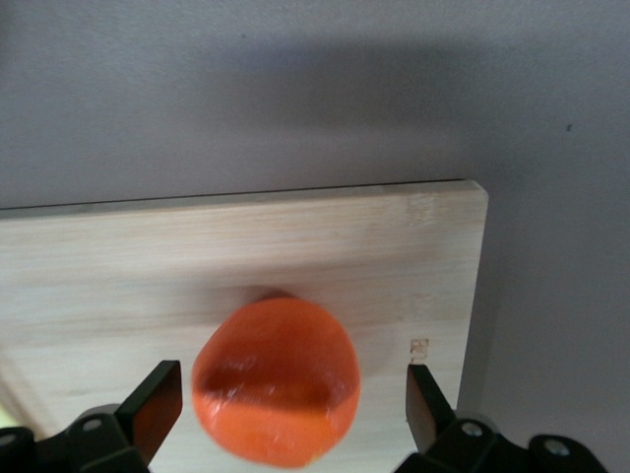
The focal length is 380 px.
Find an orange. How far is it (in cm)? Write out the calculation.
Pixel: (278, 381)
Opposite edges: (219, 444), (340, 323)
Size in pixels = √((340 − 219)² + (444 − 323)²) = 171 px
True size ≈ 7.1 cm
Depth = focal length × true size / size in pixels = 380 × 7.1 / 171 = 15.8 cm
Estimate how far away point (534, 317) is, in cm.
22.5
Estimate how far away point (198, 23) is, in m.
0.151
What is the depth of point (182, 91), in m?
0.162
